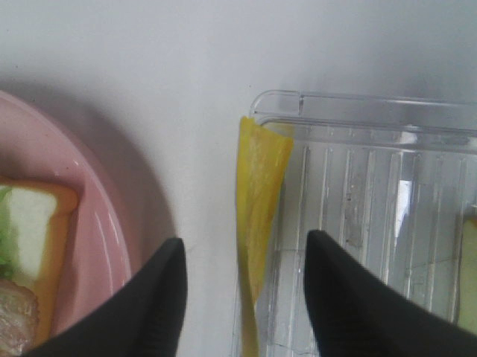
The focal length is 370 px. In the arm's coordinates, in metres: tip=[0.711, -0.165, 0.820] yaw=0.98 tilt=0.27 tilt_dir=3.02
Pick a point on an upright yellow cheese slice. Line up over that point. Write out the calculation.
Upright yellow cheese slice: at (261, 186)
Spot straight below the gripper: (242, 249)
Gap right in the picture ≈ 0.006 m
Gap up in the picture ≈ 0.018 m
Picture right, in the arm's axes = (cos(yaw), sin(yaw)) = (cos(0.98), sin(0.98)) = (0.557, 0.830)
Picture up, in the arm's axes = (-sin(yaw), cos(yaw)) = (-0.830, 0.557)
Move = gap right × picture right + gap up × picture up = 0.006 × (0.557, 0.830) + 0.018 × (-0.830, 0.557) = (-0.012, 0.015) m
Target = tip + move = (0.711, -0.165) + (-0.012, 0.015) = (0.699, -0.150) m
Distance to move = √((-0.012)² + 0.015²) = 0.019 m
Lined up already (within 0.02 m)? 0.019 < 0.02, so yes
